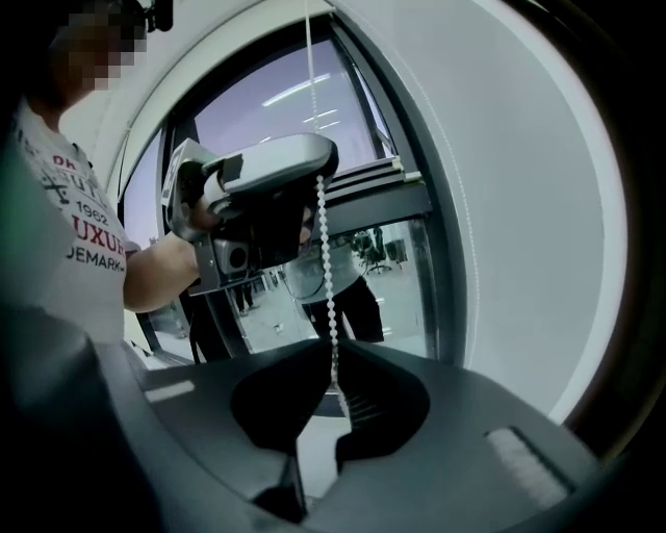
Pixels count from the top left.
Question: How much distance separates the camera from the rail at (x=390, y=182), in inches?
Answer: 11.6 inches

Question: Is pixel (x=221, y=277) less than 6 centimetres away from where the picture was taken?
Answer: no

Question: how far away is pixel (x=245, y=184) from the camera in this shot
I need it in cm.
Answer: 9.0 centimetres

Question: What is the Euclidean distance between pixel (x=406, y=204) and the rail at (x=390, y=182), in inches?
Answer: 2.3 inches

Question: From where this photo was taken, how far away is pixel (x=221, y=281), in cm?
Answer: 12.5 centimetres

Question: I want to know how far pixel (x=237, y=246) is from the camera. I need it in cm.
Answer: 13.0 centimetres

